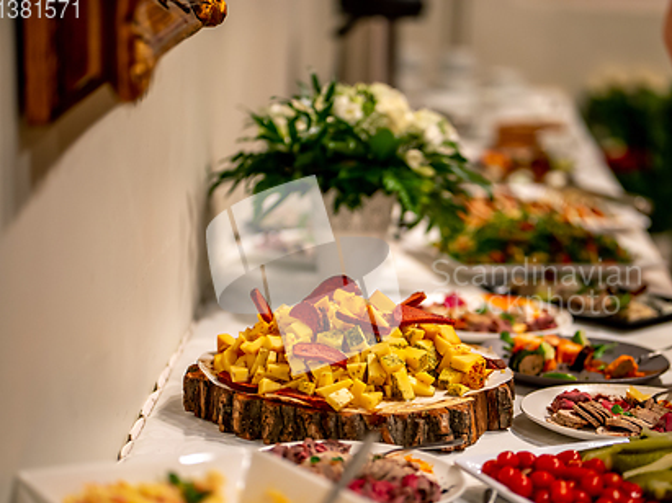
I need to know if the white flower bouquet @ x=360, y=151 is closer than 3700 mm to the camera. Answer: Yep.
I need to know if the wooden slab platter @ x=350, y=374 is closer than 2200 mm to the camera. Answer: Yep.
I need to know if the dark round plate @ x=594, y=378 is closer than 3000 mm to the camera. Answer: Yep.
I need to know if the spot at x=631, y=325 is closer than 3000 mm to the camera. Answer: Yep.
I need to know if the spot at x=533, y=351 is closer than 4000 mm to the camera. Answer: Yep.
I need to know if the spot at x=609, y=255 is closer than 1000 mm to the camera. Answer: Nope.
